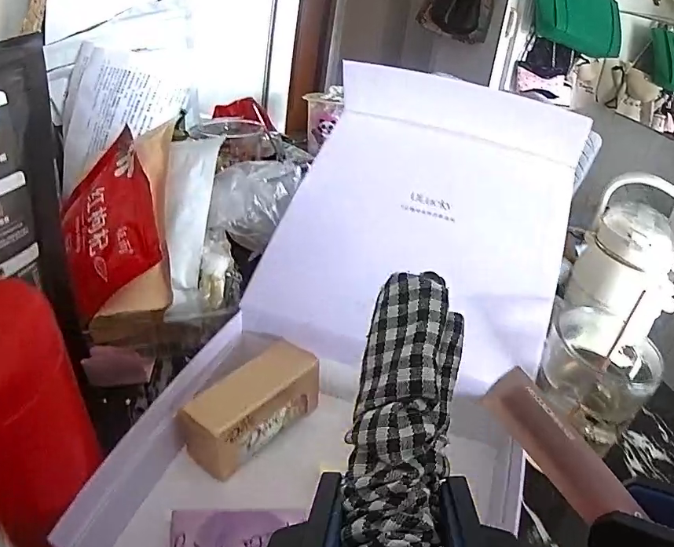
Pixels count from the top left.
How far does the point at <200, 326> sit from the point at <566, 171>? Measure in inches. A rough figure will do. Just the number. 14
Say which is more distant from the camera: the point at <78, 193> or the point at <614, 137>. point at <614, 137>
Please identify which of the point at <200, 326> and the point at <390, 282> is nearest the camera. point at <390, 282>
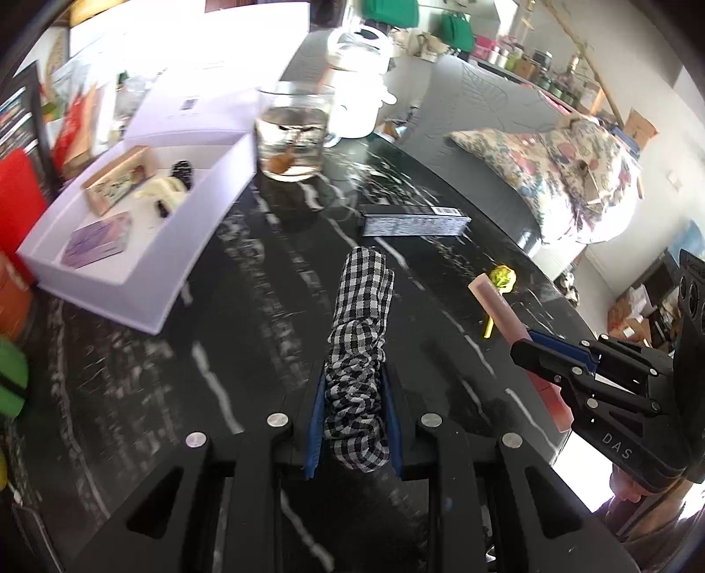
How far does the point at <279, 284> sit from the point at <331, 500>? Measure in inches. A rough figure will do. Just the number. 6
Say which is more distant from the camera: the point at <375, 361> or the point at <229, 120>. point at <229, 120>
Please identify which of the point at <331, 500> and the point at <394, 402> is nearest the camera. point at <394, 402>
